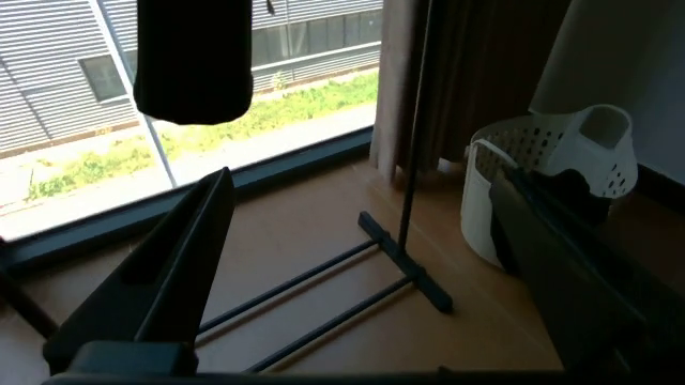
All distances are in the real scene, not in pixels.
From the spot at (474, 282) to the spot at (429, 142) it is 20.4 in.
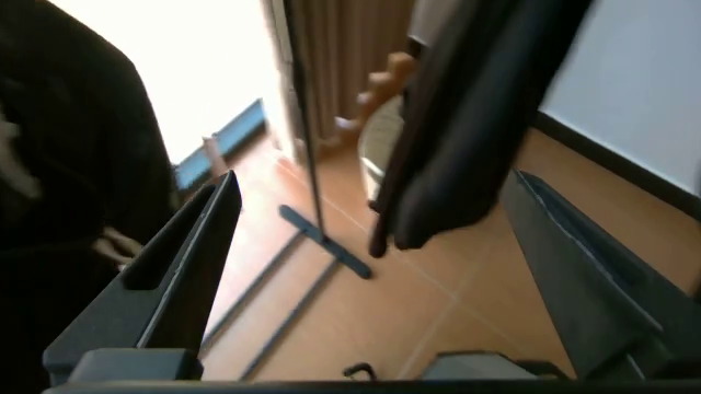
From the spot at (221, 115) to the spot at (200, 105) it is 4.4 in.
